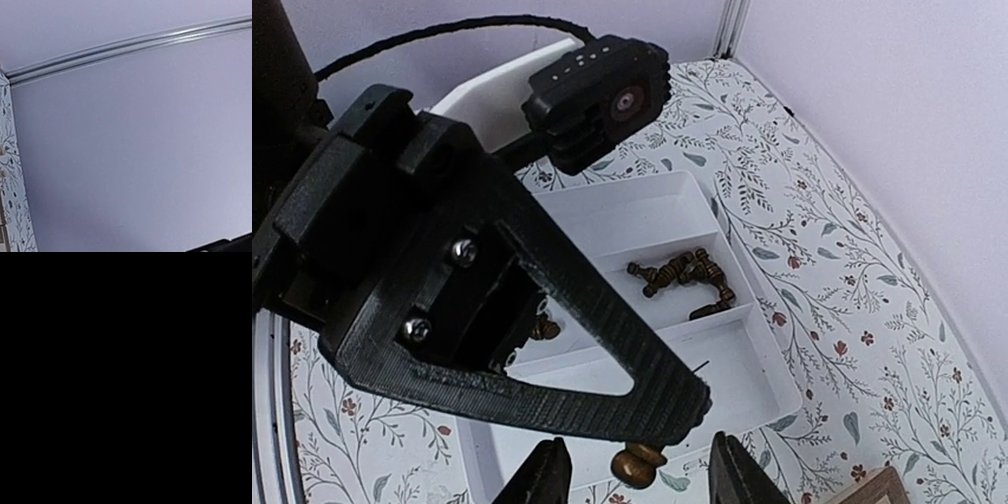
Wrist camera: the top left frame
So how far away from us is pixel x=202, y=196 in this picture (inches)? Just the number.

28.8

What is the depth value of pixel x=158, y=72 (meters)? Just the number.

0.833

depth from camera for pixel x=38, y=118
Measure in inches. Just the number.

31.9

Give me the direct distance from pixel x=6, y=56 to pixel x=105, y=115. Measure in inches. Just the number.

11.1

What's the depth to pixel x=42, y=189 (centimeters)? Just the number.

75.5

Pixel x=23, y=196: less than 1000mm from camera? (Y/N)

Y

